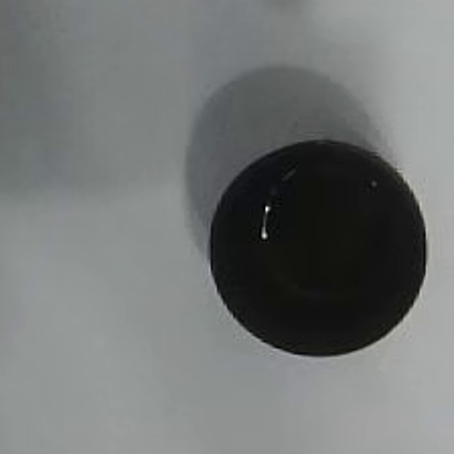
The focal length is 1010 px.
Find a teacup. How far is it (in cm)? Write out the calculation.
Position in the image: (317, 246)
Opposite edges: (209, 248), (426, 248)
Apparent size = 426 − 209 = 217 px
Physical size ≈ 4.9 cm
Distance = focal length × physical size / apparent size = 1010 × 4.9 / 217 = 22.8 cm
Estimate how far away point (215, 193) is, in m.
0.258
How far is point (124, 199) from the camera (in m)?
0.264
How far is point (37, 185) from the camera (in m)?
0.269
